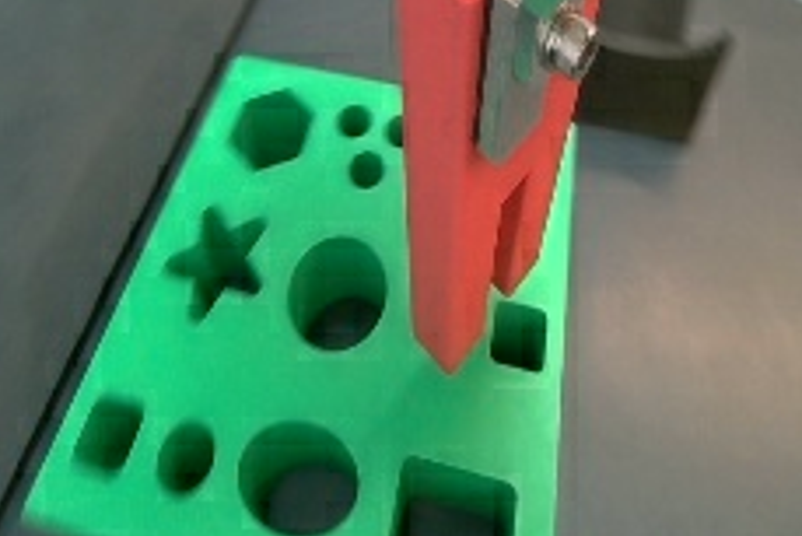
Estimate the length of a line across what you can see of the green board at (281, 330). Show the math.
Physical span ≈ 23.1 cm
Endpoints: (131, 280), (559, 423)
Apparent span = √((559 − 131)² + (423 − 280)²) = 451 px
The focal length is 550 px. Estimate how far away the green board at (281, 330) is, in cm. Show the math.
Depth = focal length × physical span ÷ apparent span = 550 × 23.1 ÷ 451 = 28.2 cm
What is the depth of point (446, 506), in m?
0.285
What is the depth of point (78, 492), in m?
0.245
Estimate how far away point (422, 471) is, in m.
0.263
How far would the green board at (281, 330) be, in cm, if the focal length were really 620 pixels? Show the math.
Depth = focal length × physical span ÷ apparent span = 620 × 23.1 ÷ 451 = 31.8 cm
